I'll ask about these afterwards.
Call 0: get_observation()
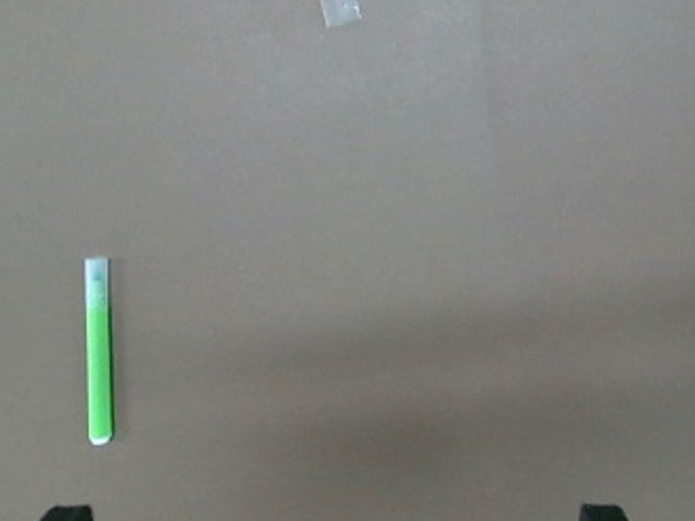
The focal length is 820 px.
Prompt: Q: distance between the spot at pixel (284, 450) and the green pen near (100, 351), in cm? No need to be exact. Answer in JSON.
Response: {"estimate_cm": 15}

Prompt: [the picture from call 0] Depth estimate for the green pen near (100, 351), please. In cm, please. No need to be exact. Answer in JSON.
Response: {"estimate_cm": 58}

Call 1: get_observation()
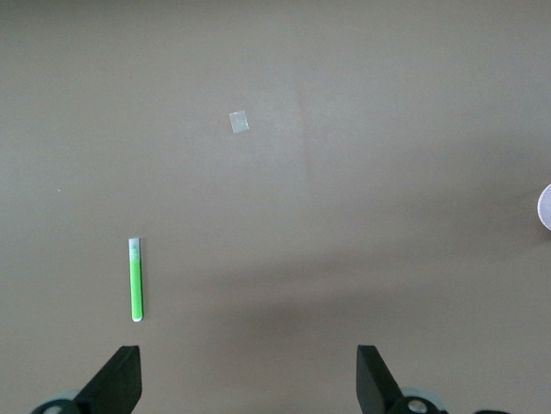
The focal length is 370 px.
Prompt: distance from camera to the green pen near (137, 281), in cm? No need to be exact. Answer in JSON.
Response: {"estimate_cm": 57}

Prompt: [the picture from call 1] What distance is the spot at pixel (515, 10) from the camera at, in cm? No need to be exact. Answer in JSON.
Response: {"estimate_cm": 52}

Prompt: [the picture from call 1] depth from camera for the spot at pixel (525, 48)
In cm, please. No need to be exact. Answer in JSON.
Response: {"estimate_cm": 52}

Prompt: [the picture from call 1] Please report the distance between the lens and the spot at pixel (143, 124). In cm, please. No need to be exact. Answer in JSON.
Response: {"estimate_cm": 56}

